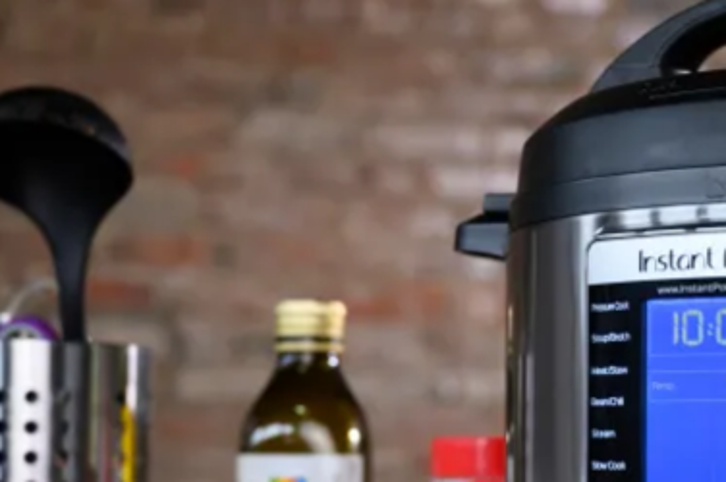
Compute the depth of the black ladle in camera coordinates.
The camera is 1.52 m from the black ladle.

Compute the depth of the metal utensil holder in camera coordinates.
The camera is 1.51 m from the metal utensil holder.

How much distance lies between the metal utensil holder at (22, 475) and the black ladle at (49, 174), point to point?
Roughly 0.16 m.

